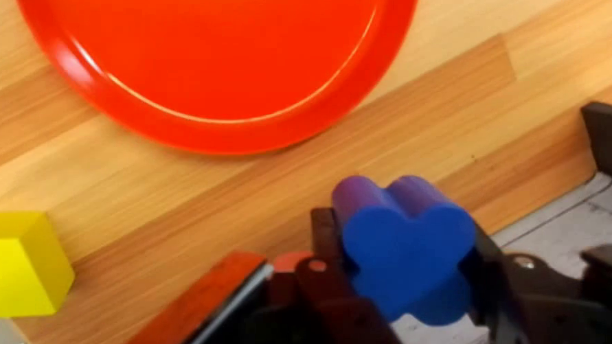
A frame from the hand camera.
Q: 9 centimetres — is the blue block closer than that to the camera? Write 1 for yes and 0 for no.
A: 0
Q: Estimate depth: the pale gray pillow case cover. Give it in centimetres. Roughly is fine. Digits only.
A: Not in frame.
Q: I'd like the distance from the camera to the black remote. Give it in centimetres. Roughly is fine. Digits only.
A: Not found.
Q: quick q: the spot at (374, 285) farther from cam than the spot at (609, 317)? Write 1 for yes and 0 for no.
A: 1
Q: Now find how far the spot at (144, 231) is from the spot at (512, 129). Give it in centimetres. Roughly is fine. Digits only.
A: 21
